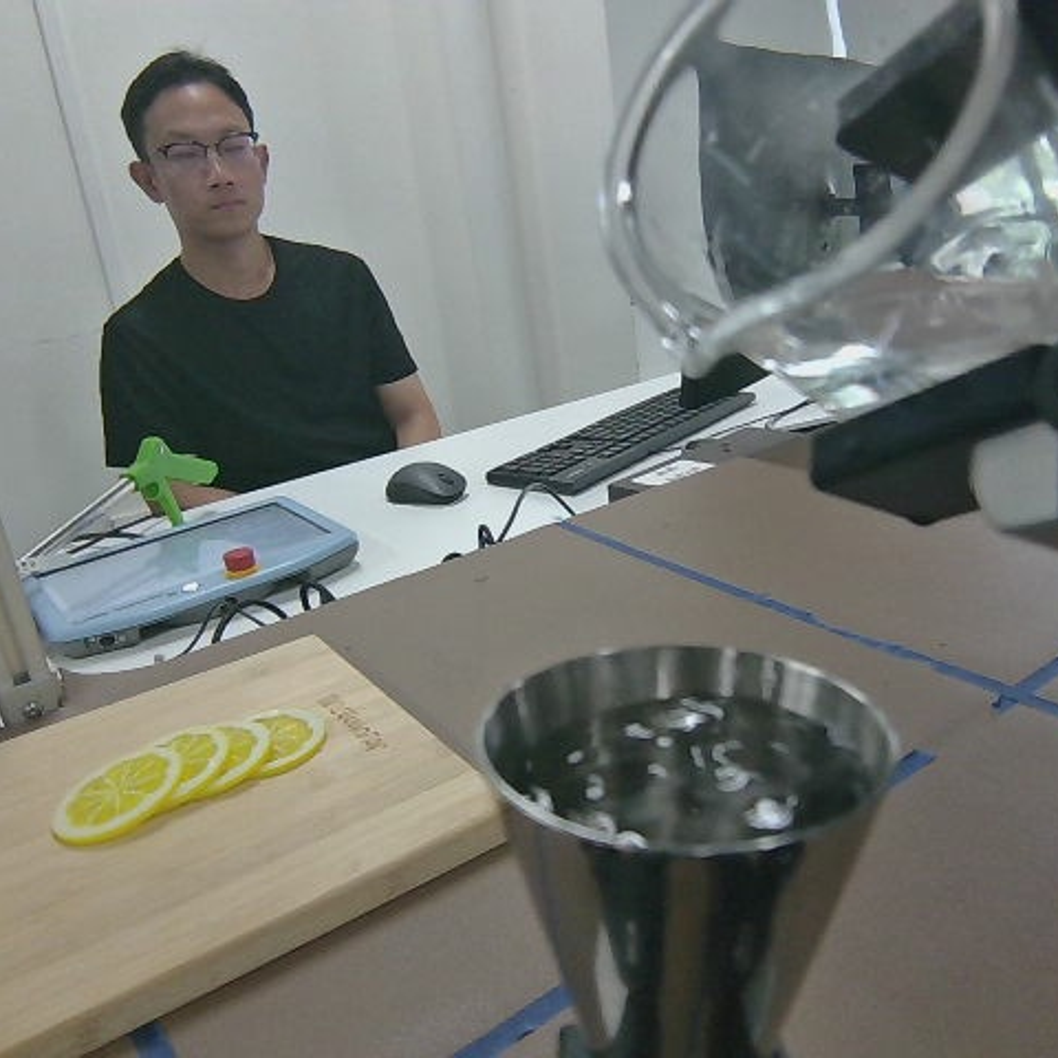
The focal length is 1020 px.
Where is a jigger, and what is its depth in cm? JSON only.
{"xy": [686, 891], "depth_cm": 9.9}
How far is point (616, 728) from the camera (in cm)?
13.8
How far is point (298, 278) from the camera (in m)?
1.65
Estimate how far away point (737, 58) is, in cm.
14.4
